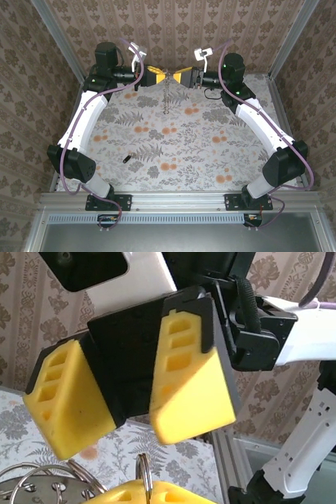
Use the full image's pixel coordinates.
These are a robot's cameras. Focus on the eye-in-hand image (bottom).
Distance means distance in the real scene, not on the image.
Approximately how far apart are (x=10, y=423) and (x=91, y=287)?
604 mm

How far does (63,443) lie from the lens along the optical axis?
13.0 centimetres

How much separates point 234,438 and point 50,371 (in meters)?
0.81

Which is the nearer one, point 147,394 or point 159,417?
point 159,417

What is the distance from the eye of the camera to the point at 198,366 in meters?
0.12

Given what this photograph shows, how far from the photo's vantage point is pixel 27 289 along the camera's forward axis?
0.71 metres

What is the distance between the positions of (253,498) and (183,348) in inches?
21.48

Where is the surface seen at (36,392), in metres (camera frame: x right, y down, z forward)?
(-0.063, 0.007, 0.147)

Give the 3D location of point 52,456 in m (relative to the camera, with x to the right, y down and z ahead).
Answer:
(-0.238, 0.162, 0.636)

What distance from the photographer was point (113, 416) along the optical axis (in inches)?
7.43

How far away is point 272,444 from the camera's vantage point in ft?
3.04

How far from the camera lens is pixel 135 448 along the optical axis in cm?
73.9

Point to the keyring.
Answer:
(145, 471)

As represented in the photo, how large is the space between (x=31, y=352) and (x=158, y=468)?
1.412 ft

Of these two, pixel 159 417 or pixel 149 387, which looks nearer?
pixel 159 417

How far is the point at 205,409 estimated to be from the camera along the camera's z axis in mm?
120

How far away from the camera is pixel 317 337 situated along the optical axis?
0.34 meters
